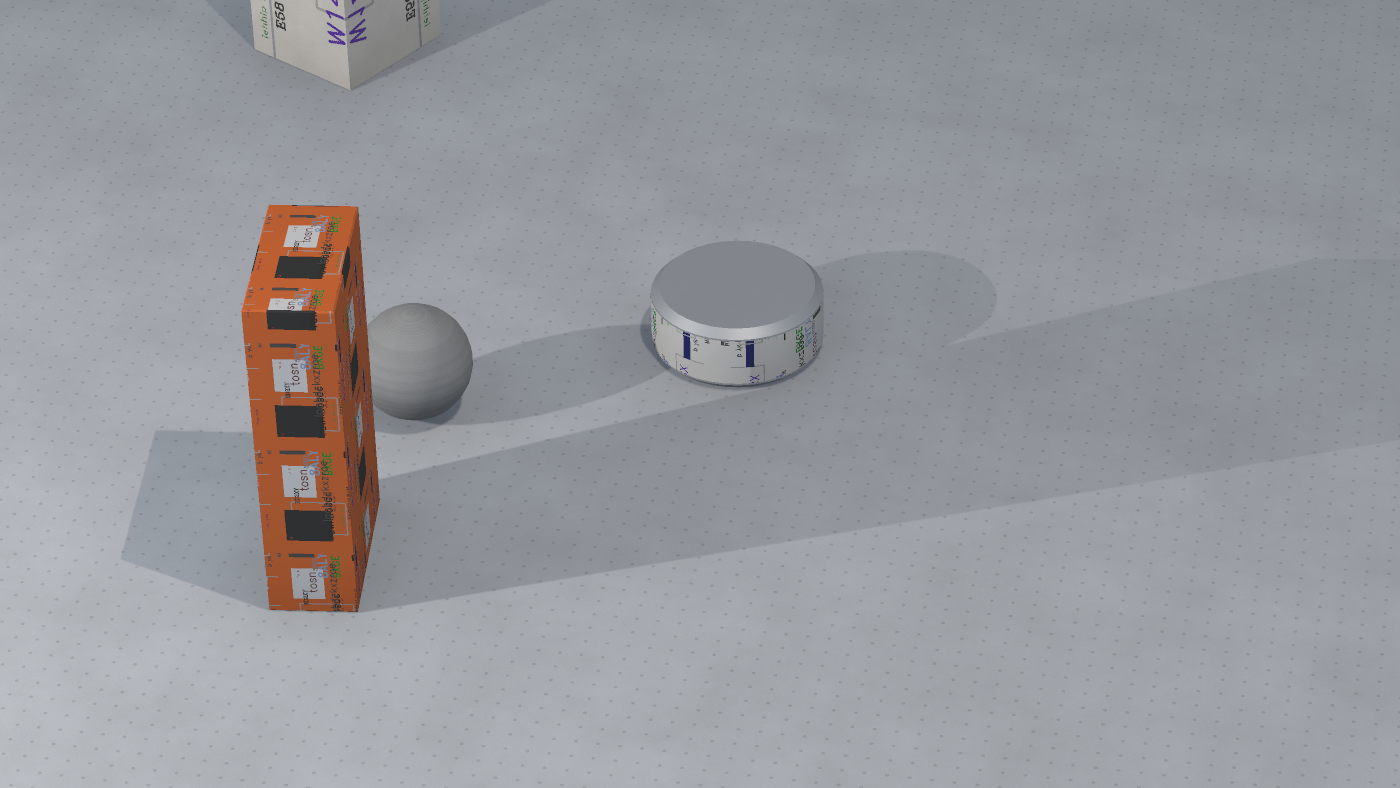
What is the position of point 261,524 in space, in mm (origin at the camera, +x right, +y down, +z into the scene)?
(-197, 59, 1892)

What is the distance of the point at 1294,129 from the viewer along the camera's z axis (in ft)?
7.358

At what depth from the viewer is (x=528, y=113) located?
2267 millimetres

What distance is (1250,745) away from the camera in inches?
72.22

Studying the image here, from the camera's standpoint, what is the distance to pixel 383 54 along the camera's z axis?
7.543ft

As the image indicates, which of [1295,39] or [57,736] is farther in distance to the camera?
[1295,39]

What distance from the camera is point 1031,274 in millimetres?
2134

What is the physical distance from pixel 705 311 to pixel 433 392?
0.142 meters

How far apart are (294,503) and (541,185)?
14.75 inches

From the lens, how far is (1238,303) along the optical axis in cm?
211.1

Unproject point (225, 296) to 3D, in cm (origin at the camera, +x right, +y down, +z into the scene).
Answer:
(-24.0, -4.9, 212.9)

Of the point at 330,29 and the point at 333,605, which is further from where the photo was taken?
the point at 330,29

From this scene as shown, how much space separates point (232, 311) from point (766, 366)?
0.912 ft

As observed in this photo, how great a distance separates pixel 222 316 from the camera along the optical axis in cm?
211.4

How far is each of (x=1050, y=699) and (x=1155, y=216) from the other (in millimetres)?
396

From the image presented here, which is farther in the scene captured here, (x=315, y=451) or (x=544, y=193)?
(x=544, y=193)

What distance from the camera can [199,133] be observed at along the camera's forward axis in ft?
7.399
